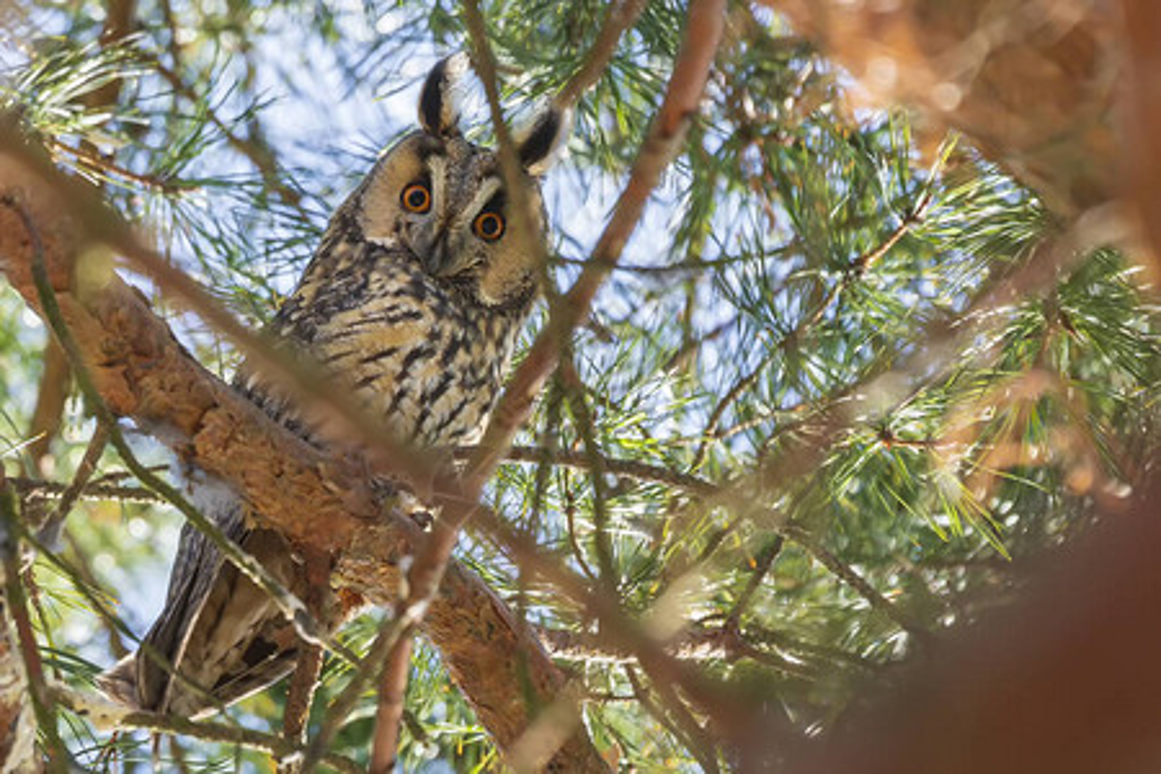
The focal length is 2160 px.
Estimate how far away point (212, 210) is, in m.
0.988
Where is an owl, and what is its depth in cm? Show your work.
Position in the image: (383, 349)
Edge pixels: (166, 710), (543, 112)
Size in the image = sqrt((543 - 166)**2 + (710 - 112)**2) = 707 px
Physical size ~ 32.0 cm
Depth = focal length * physical size / size in the image = 2160 * 32.0 / 707 = 97.8 cm
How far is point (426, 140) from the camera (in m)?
1.043
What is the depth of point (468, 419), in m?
0.982
